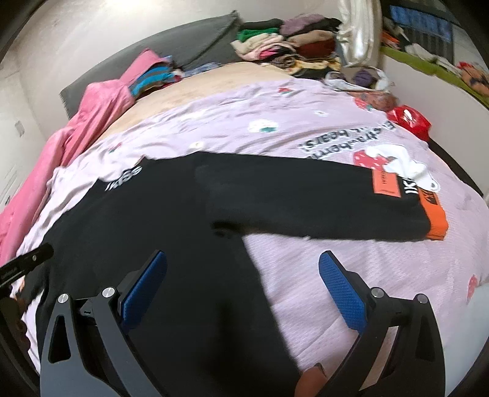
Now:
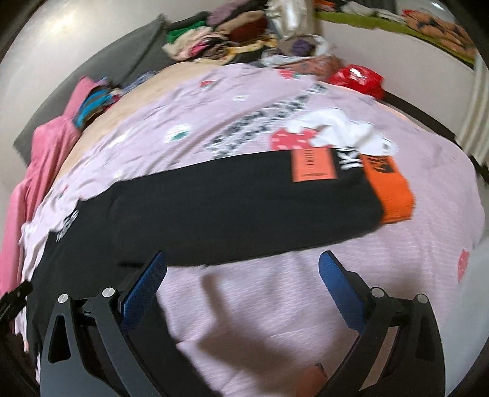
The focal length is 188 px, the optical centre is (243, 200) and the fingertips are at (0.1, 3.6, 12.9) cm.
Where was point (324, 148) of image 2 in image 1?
[394, 174]
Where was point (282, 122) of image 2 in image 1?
[361, 145]
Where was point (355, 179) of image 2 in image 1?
[412, 201]
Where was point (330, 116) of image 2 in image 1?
[398, 151]
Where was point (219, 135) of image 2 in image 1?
[310, 140]
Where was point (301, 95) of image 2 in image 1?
[378, 128]
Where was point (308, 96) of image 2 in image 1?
[381, 129]
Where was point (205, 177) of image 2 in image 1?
[304, 170]
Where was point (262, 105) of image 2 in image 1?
[344, 126]
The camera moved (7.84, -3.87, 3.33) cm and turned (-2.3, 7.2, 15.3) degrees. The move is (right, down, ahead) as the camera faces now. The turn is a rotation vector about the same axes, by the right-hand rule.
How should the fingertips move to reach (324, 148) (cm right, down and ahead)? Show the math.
In image 1: (394, 174)
Lens distortion: too large to triangulate
Depth ≈ 19.0 cm
Right of the camera ≈ 9.1 cm
Down from the camera ≈ -5.9 cm
Offset = (right, down, depth) − fingertips = (9.1, -5.9, 19.0) − (0.1, 3.6, 12.9) = (9.0, -9.5, 6.1) cm
Between the fingers? no
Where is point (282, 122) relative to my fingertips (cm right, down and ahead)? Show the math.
In image 1: (361, 145)
Lens distortion: too large to triangulate
Depth ≈ 24.2 cm
Right of the camera ≈ 5.5 cm
Down from the camera ≈ -10.9 cm
Offset = (right, down, depth) − fingertips = (5.5, -10.9, 24.2) − (0.1, 3.6, 12.9) = (5.4, -14.5, 11.3) cm
Between the fingers? no
